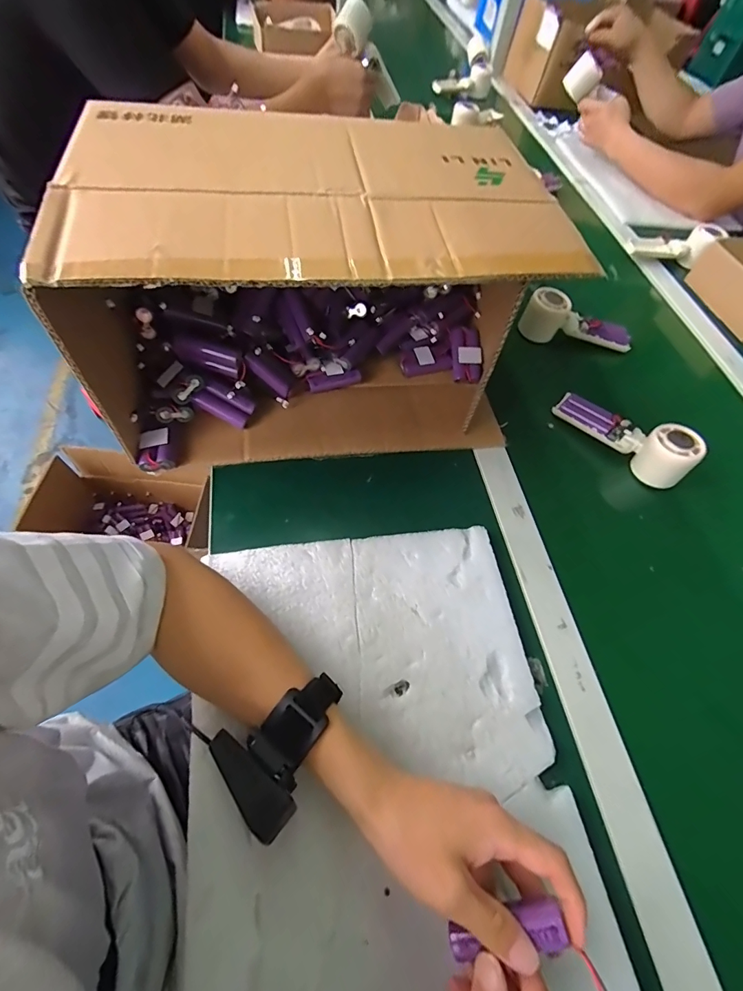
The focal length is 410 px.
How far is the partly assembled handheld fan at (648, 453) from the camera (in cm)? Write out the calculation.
Edge pixels: (567, 393), (681, 481)
True size ≈ 17.5 cm
Size in the image = √((681 − 567)² + (481 − 393)²) = 144 px
Depth = focal length × true size / size in the image = 410 × 17.5 / 144 = 49.8 cm
